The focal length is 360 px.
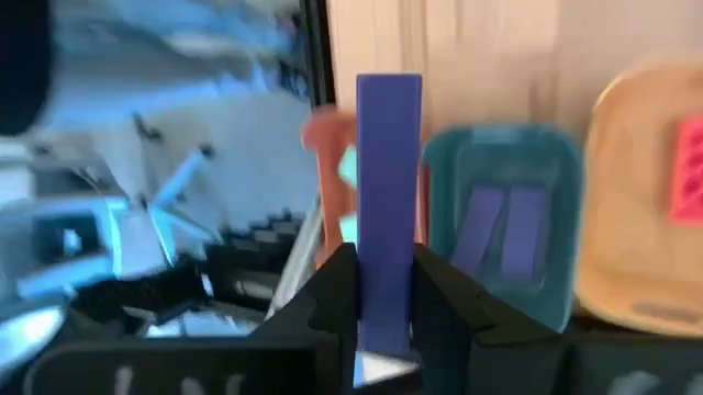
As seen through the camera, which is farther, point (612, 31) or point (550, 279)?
point (550, 279)

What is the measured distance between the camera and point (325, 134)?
1.095ft

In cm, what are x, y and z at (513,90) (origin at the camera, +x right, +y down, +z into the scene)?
(12.5, -8.0, 27.1)

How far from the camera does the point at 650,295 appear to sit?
24.8 centimetres

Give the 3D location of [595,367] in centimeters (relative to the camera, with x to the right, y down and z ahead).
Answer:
(2.4, 1.7, 3.5)

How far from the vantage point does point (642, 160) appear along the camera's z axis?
0.242 metres

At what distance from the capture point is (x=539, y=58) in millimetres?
259

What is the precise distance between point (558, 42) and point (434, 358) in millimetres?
260

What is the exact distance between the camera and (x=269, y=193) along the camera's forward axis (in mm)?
1466

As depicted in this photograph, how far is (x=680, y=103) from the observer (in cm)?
22.6

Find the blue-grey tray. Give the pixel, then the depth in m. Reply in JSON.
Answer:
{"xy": [505, 229], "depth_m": 0.285}

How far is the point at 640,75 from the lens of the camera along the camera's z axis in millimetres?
233

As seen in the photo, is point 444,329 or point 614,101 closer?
point 444,329

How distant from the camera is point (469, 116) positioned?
291mm

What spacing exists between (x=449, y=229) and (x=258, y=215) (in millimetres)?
1303

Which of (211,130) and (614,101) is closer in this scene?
(614,101)

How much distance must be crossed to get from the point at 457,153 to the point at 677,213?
0.151m

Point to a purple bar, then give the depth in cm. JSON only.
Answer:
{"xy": [387, 175], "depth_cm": 8.3}
